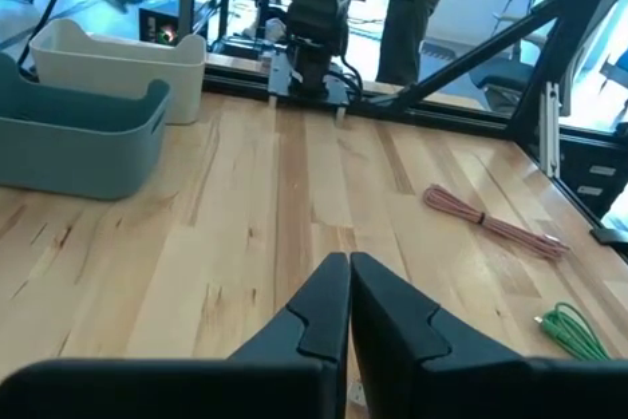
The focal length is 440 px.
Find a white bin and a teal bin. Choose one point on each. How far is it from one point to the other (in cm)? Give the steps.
White bin: at (95, 63), depth: about 47.7 cm
Teal bin: at (15, 133), depth: about 35.4 cm
Gap in the image plane: about 9.6 cm
Depth gap = 47.7 - 35.4 = 12.3 cm
Total distance = sqrt(gap in the image plane^2 + depth gap^2) = sqrt(9.6^2 + 12.3^2) = 15.6 cm
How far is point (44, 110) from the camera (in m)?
0.478
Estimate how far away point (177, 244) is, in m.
0.385
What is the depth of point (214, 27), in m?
2.864
